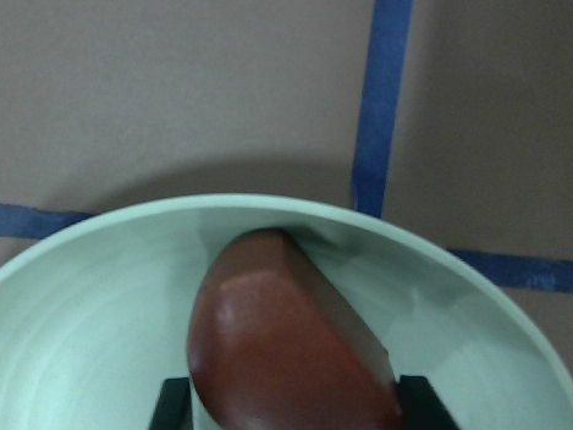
- If I'm looking through this camera, how far away is the point at [492, 165]? Measure in centimeters.
- 16.0 centimeters
- Compute the depth of the point at [113, 102] in camera coordinates. Measure in centimeters.
- 15.5 centimeters
- Can you tell how far the reddish-brown bun at [288, 365] is from the camera? Measure in centimeters.
- 12.9 centimeters
- Tell me the distance from the viewpoint to the point at [115, 358]. Measure in centimeters.
- 16.9 centimeters
- How far from the camera would you say the point at [49, 298] is? Measure in centimeters.
- 15.3 centimeters
- does the camera sit more than 7.4 centimeters from the point at [152, 232]
- yes
